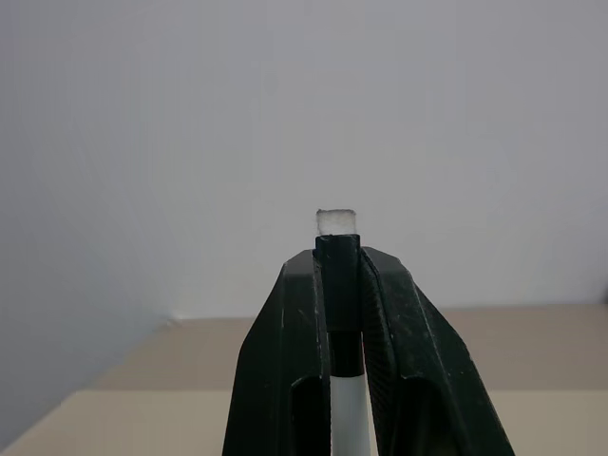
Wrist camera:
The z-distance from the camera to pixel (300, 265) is 83 mm.
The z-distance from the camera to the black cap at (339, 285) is 88 mm.
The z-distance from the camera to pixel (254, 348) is 64 mm.
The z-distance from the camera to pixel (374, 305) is 73 mm.
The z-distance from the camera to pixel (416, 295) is 71 mm.
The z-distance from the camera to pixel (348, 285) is 88 mm.
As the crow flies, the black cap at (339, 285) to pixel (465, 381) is 36 mm.
